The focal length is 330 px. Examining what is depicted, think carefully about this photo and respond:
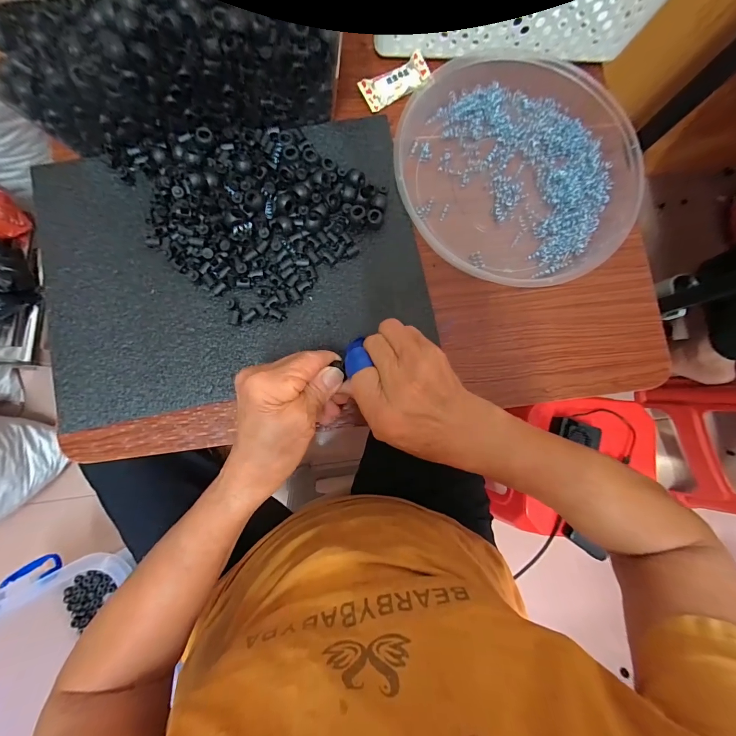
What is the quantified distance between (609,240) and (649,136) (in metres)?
0.60

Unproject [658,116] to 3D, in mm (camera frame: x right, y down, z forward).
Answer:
(565, -490, 645)

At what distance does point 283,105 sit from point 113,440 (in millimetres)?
336

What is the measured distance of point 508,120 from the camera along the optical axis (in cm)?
34.4

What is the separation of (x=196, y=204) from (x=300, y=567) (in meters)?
0.33

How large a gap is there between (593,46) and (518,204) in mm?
185

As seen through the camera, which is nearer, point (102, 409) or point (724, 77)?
point (102, 409)

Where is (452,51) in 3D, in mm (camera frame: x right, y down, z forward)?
(89, -332, 348)

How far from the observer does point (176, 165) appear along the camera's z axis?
0.963 ft

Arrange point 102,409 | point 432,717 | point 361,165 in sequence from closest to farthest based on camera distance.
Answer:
point 432,717
point 102,409
point 361,165

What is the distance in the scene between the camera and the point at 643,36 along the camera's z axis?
57.0 centimetres

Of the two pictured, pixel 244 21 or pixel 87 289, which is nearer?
pixel 244 21

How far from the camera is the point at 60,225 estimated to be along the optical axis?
30.1 cm

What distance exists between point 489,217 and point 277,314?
0.757 feet

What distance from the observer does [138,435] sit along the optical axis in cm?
29.4

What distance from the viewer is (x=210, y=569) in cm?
24.1

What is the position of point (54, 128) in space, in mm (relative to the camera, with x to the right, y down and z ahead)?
(-262, -200, 277)

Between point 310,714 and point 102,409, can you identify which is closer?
point 310,714

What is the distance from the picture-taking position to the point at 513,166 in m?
0.34

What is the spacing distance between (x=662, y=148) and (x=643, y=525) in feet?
3.55

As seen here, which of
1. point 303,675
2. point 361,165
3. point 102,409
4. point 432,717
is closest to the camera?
point 432,717

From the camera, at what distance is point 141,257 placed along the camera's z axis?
0.985 feet

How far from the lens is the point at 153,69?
24.9cm
